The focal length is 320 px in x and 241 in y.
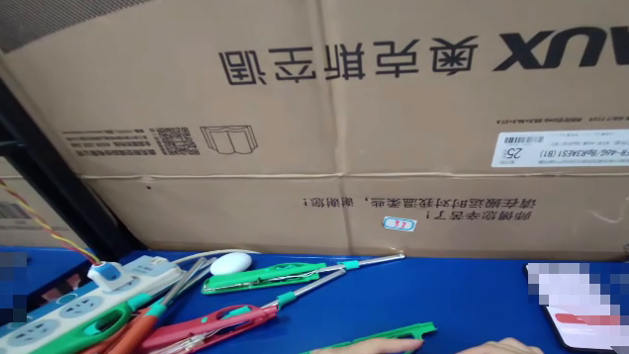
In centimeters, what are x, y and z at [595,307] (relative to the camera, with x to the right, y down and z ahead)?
(32.7, 19.5, 29.3)

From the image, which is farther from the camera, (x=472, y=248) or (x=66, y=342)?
(x=472, y=248)

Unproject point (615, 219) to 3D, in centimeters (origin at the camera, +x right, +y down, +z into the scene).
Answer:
(37.1, 6.3, 33.8)

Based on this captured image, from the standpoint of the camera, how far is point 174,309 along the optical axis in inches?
15.13

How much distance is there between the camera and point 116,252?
21.39 inches

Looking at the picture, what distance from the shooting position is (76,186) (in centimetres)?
50.5

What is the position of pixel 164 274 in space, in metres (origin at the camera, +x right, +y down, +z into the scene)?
(-0.198, 0.172, 0.428)

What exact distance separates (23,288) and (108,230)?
159mm

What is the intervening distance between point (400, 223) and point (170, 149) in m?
0.306

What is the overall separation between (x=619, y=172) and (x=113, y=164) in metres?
0.602

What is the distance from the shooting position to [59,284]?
1.737 feet

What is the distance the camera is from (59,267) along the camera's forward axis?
557mm

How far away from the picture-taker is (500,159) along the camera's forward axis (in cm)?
33.1

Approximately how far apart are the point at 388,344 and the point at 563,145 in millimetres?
309

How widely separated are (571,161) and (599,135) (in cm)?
3.7

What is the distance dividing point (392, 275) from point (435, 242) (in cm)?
8.7

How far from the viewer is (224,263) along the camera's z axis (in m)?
0.448

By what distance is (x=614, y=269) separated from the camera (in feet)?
1.038

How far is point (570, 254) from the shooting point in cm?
37.6
